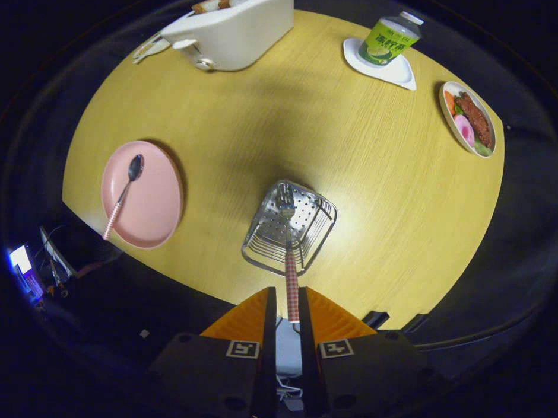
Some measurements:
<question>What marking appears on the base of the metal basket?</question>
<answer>The base of the metal basket is marked with a pattern of small dots that look like holes.</answer>
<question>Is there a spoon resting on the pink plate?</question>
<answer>Yes, a spoon is resting on the pink plate.</answer>
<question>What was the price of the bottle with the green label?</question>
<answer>The price of the bottle cannot be determined from the photo.</answer>
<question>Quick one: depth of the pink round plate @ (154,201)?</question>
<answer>28.8 centimeters</answer>
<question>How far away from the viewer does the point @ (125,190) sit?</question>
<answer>28.8 centimeters</answer>
